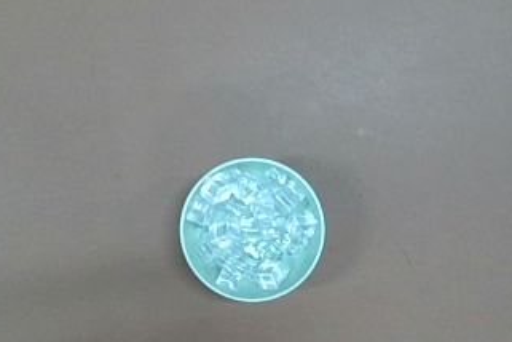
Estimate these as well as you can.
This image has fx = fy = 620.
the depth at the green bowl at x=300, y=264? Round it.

The camera is 59 cm from the green bowl at x=300, y=264.

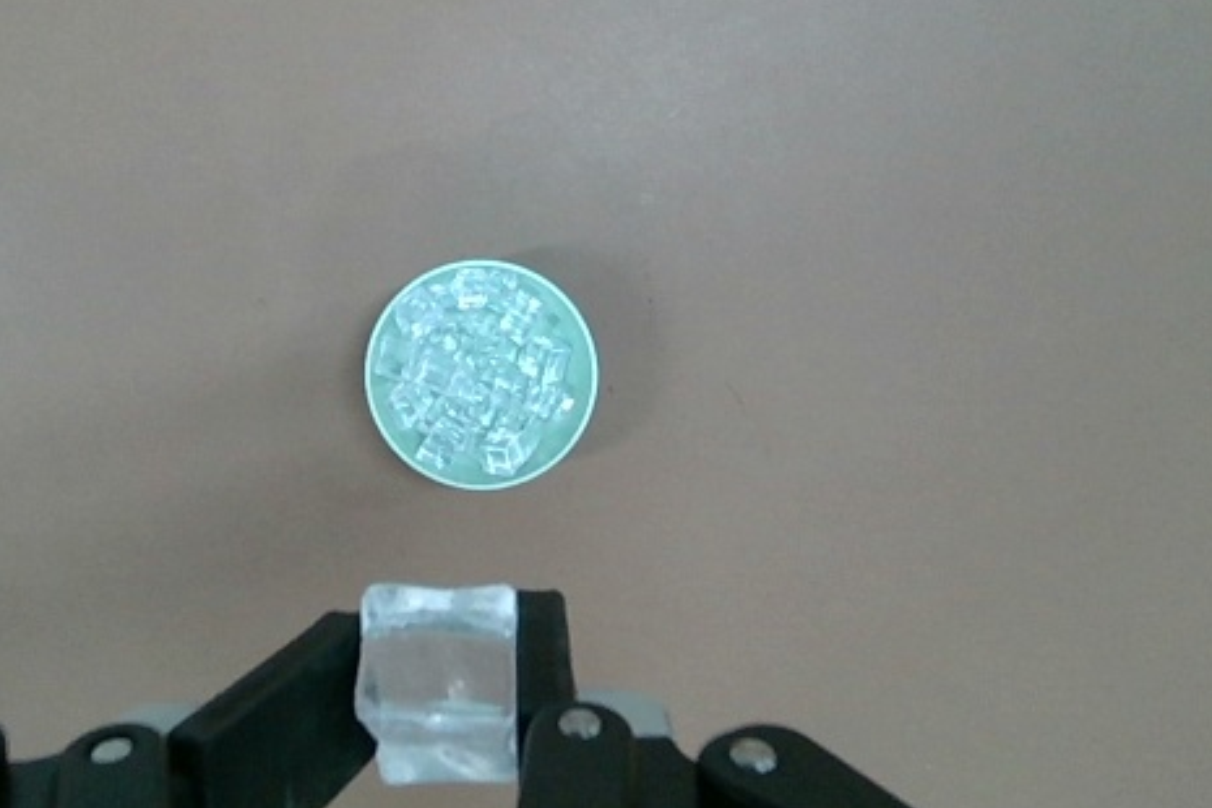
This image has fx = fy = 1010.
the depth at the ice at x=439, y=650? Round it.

The camera is 14 cm from the ice at x=439, y=650.

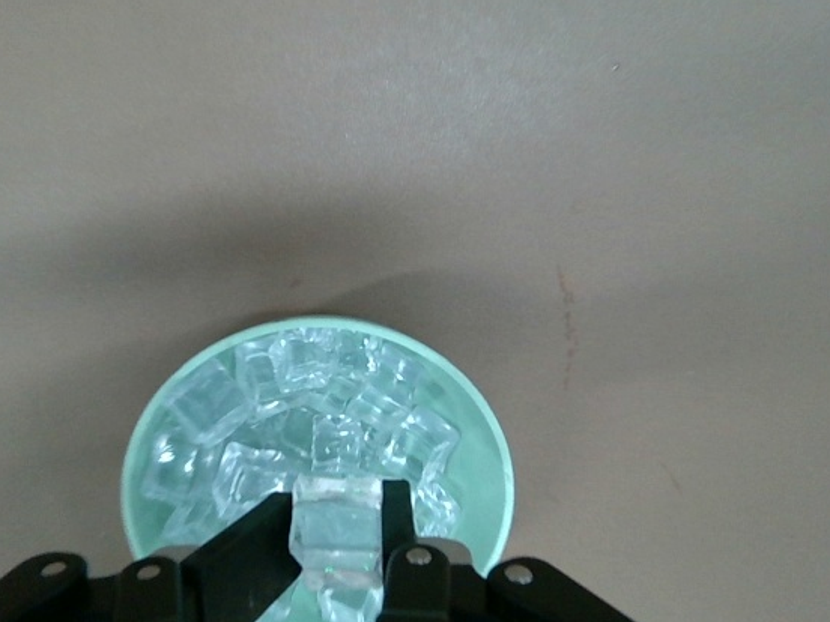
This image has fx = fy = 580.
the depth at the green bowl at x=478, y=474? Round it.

The camera is 21 cm from the green bowl at x=478, y=474.

